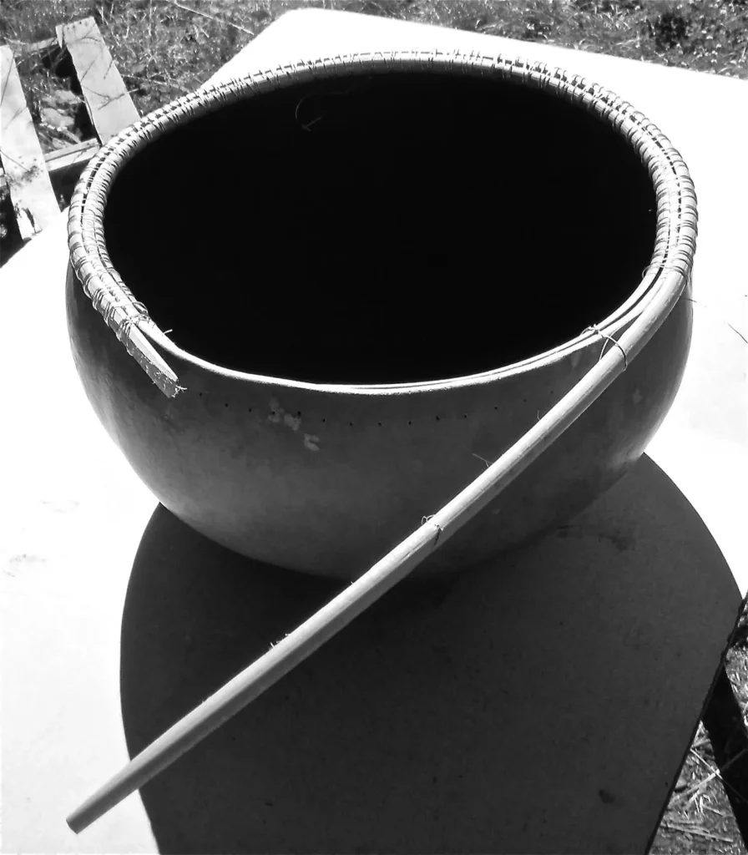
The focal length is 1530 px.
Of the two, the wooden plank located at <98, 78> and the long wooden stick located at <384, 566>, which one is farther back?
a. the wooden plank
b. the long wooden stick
a

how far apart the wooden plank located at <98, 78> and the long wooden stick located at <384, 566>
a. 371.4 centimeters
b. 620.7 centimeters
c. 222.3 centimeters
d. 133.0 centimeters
d

